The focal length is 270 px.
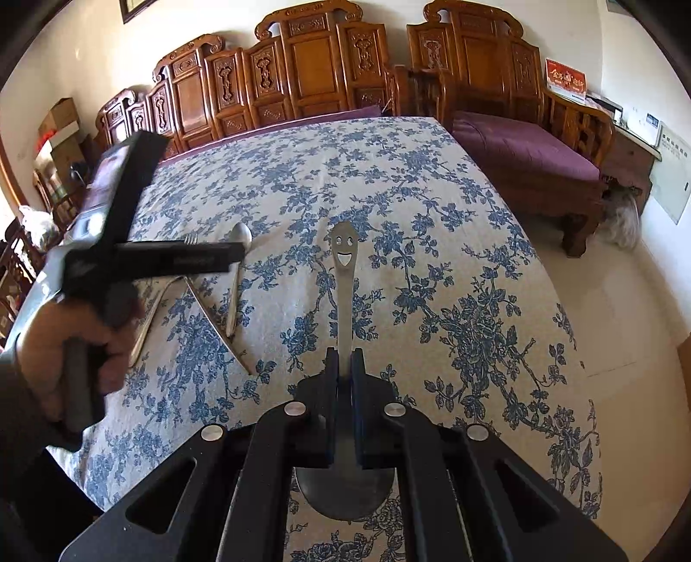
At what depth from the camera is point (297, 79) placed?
0.958 metres

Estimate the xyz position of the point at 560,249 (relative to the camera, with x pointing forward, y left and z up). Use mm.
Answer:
(871, -948, 184)

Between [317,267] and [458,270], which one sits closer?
[458,270]

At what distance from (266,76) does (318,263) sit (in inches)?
50.84

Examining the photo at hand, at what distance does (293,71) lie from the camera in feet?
3.053

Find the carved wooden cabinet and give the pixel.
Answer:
(631,160)

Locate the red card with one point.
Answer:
(566, 81)

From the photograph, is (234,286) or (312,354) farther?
(234,286)

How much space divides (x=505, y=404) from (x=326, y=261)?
0.640 ft

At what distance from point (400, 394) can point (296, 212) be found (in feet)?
0.802

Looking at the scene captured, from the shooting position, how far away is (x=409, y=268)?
0.763ft

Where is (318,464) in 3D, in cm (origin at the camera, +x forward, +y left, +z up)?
(6.5, 0.7, -5.0)

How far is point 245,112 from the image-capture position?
106.6cm

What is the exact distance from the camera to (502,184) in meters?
0.673

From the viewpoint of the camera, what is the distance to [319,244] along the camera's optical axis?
0.269 meters

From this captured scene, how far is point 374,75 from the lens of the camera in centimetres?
91.9

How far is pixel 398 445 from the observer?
0.068m

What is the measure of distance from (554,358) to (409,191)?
251 millimetres

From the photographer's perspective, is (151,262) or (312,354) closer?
(151,262)
